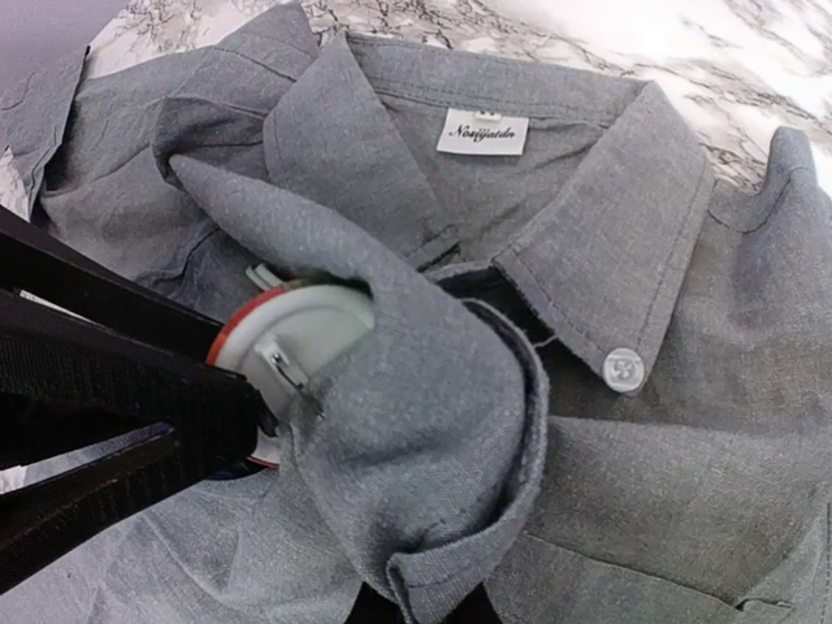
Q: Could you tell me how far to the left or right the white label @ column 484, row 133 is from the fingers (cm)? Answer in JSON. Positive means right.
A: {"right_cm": 2.9}
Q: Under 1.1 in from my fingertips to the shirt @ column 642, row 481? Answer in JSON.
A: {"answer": false}
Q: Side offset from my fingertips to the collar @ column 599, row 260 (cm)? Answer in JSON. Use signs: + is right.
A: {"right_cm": 5.2}
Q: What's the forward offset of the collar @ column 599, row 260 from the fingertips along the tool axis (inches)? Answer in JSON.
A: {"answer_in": 1.8}
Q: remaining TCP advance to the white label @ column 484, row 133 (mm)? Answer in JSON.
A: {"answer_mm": 111}
